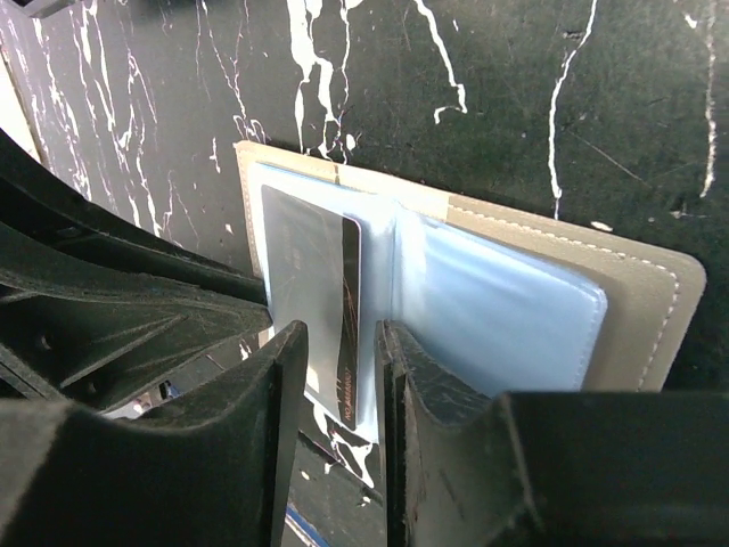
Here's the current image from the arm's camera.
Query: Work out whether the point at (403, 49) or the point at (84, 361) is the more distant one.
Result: The point at (84, 361)
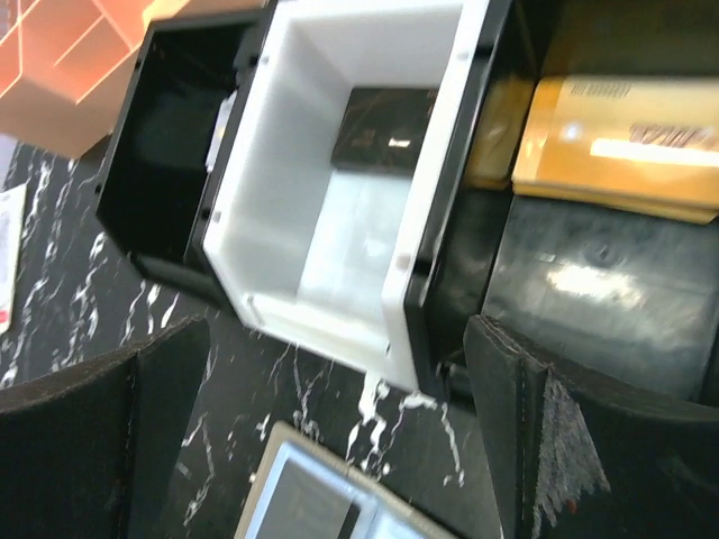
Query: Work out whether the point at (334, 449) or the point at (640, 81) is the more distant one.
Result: The point at (334, 449)
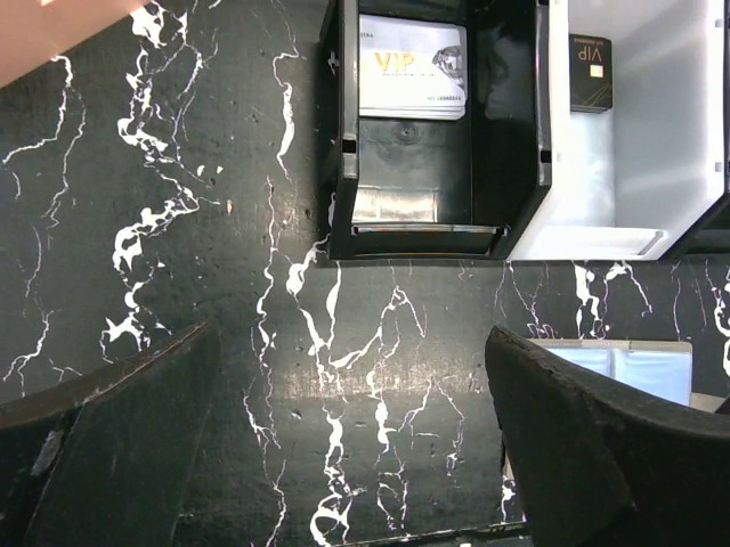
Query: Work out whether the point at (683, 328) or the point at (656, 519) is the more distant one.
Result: The point at (683, 328)
